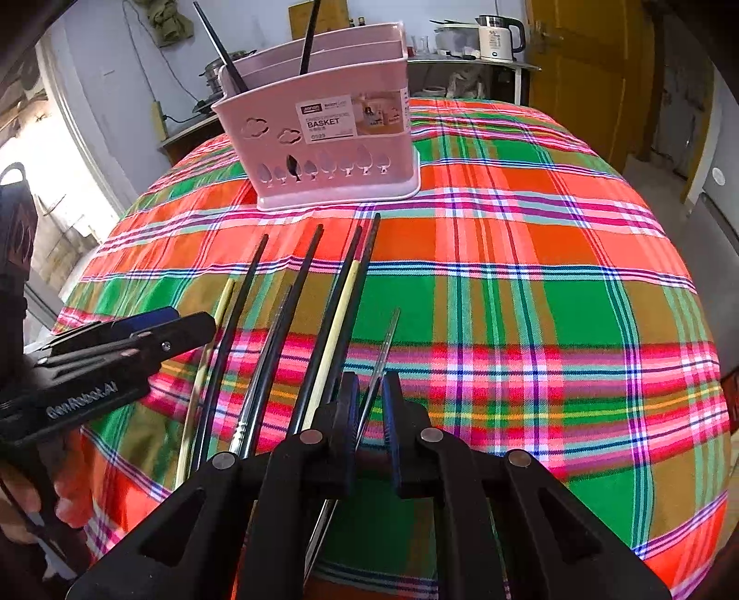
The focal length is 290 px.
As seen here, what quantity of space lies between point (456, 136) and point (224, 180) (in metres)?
0.268

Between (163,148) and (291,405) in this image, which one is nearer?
(291,405)

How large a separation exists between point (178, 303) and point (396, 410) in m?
0.186

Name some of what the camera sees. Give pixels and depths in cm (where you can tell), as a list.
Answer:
- yellow door (577, 69)
- pink utensil basket (323, 147): 18.3 cm
- kettle (497, 39)

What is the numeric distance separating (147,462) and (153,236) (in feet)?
0.851

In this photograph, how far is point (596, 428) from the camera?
91 millimetres

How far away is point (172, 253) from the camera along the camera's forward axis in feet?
0.739

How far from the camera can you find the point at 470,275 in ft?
0.501

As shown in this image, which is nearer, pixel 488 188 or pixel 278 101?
pixel 278 101

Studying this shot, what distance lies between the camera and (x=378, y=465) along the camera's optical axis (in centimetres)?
10.7

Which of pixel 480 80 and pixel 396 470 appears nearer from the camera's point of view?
pixel 396 470

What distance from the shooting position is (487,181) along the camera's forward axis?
0.202 metres

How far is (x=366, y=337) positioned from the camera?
0.469 ft

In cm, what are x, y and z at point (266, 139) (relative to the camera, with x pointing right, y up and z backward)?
(-7.6, 12.9, -17.7)

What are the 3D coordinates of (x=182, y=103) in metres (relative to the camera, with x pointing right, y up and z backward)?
(-1.069, 1.195, -1.040)

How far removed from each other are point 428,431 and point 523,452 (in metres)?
0.030

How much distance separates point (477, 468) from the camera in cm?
6.7

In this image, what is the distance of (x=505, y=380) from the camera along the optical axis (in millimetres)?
116
